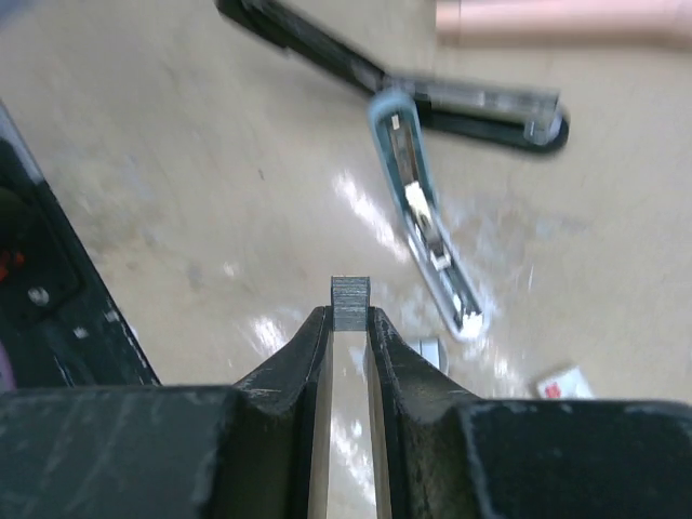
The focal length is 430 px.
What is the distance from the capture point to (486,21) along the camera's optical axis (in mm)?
349

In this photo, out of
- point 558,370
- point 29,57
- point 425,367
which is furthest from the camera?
point 29,57

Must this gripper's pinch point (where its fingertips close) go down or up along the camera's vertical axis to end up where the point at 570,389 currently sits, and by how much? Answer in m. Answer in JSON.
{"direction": "down", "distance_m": 0.063}

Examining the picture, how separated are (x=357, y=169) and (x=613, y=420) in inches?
13.45

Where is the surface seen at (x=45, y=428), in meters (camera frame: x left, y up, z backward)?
(0.024, -0.012, -0.032)

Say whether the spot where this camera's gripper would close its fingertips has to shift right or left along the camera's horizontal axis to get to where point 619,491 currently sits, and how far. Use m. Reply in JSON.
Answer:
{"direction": "right", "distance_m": 0.020}

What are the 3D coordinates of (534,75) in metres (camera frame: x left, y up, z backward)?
(-0.153, 0.162, -0.357)

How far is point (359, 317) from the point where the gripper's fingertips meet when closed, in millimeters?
10

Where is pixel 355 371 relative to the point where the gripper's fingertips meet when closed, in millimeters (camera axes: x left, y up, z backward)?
(-2, -61, -169)

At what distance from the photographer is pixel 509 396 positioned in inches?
1.32

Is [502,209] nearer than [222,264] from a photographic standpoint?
Yes

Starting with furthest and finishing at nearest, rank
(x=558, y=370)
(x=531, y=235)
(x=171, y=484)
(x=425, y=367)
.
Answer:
(x=531, y=235) > (x=558, y=370) > (x=425, y=367) > (x=171, y=484)

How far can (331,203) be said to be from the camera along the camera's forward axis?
1.169 ft

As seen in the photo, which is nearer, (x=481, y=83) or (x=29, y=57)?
(x=481, y=83)

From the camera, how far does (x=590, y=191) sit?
32.5cm

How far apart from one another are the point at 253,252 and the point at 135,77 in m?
0.24

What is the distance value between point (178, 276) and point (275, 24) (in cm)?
21.3

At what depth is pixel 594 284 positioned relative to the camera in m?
0.31

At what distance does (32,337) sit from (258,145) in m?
0.26

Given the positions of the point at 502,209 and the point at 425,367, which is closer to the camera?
the point at 425,367

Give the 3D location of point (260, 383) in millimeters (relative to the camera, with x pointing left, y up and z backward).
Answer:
(18, -22, -81)

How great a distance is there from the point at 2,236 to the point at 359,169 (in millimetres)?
308

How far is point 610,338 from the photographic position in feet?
0.97

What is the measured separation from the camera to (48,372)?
34.9cm

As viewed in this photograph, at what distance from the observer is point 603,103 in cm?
34.1

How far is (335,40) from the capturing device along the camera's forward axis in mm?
328

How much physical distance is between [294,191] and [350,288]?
243 mm
